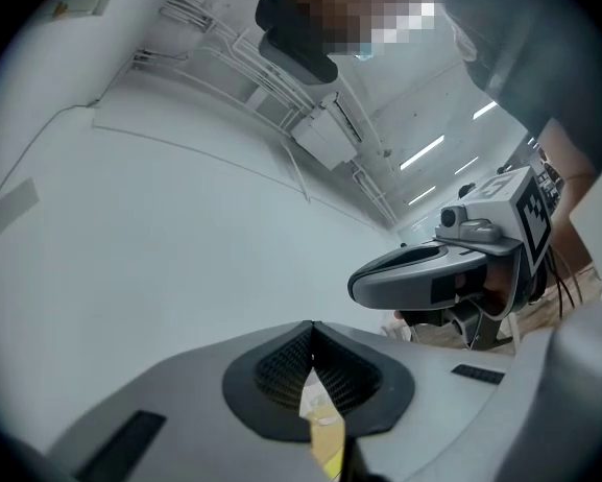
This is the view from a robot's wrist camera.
- How distant is the surface at (357, 192) from the surface at (377, 322)? (Unit: centimeters) A rough figure will do. Spell it out.
- Three hundred sixty-seven centimetres
- What's the camera depth reading for the surface at (309, 153)? (Unit: centimeters) A rough figure will do. Spell it out.
- Two hundred forty-six centimetres
- How far back from the lens is the surface at (339, 158)? (Unit: centimeters) A rough figure will do. Spell it out.
- Two hundred twenty-three centimetres
- Camera-to-surface at (377, 322) range? (Unit: centimeters) A rough figure will do. Spell it out.
- One hundred twenty-six centimetres
- Need the closer of the surface at (358, 326) and the surface at (381, 236) to the camera.
- The surface at (358, 326)
- How far off is the surface at (309, 153) from the surface at (339, 158)? (Unit: centimeters) A rough figure will do. Spell it out.
- Fifty-four centimetres
- I need to know if the surface at (238, 218) is closer than 43 centimetres to the camera. Reply YES or NO.
- NO
- How long would a straight line from the surface at (238, 218) to the surface at (358, 326) be? (Unit: centimeters) A rough figure will do. Spell it out.
- One hundred six centimetres
